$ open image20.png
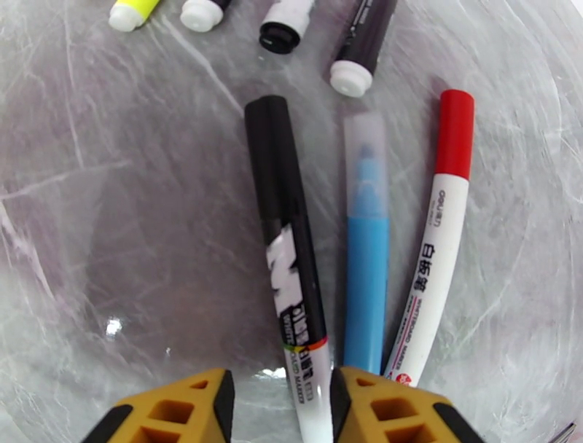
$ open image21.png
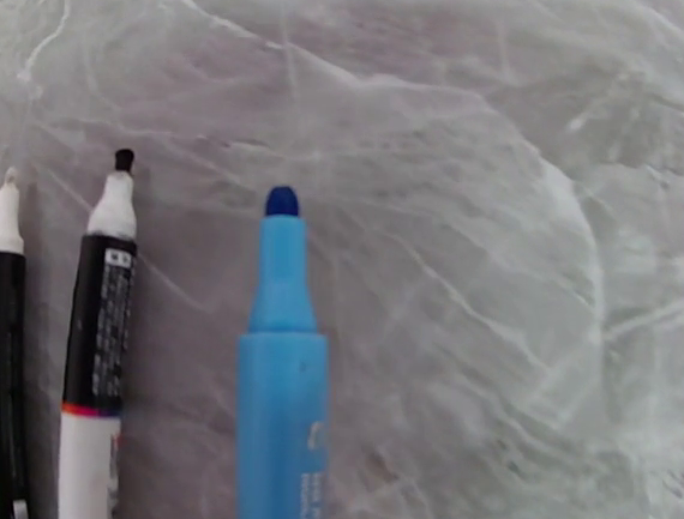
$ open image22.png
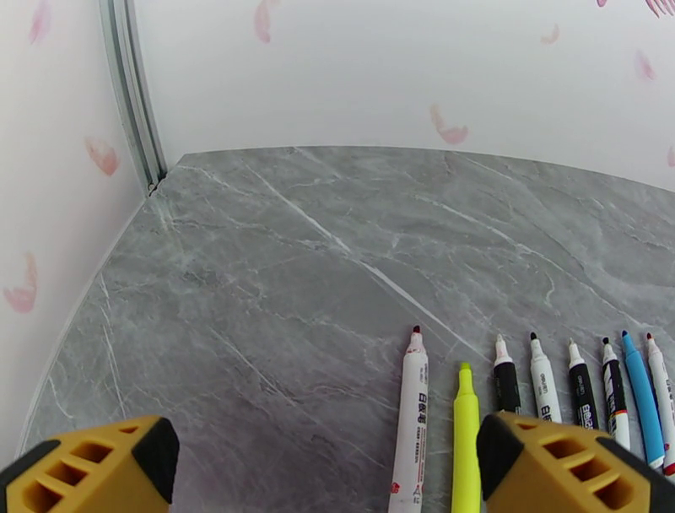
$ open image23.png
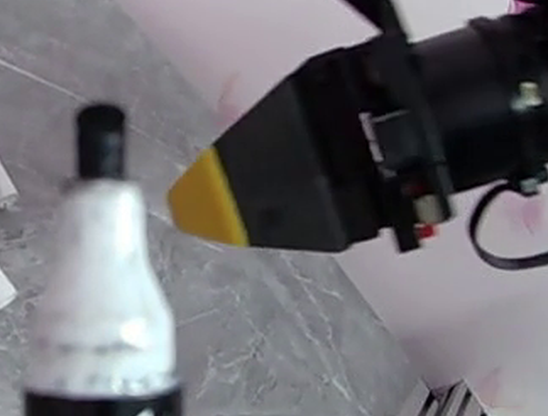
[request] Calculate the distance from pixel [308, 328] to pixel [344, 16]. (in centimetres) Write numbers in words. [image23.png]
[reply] thirty-two centimetres
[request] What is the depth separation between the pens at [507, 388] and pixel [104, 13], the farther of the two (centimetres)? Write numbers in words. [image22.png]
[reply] eight centimetres
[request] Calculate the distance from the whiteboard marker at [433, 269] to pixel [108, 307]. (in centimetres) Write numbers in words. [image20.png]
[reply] twelve centimetres
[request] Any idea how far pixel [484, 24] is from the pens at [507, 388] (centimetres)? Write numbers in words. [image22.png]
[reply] thirty-nine centimetres
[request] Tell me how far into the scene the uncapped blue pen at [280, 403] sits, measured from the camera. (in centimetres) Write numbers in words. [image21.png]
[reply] seven centimetres
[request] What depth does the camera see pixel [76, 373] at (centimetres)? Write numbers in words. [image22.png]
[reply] twenty centimetres
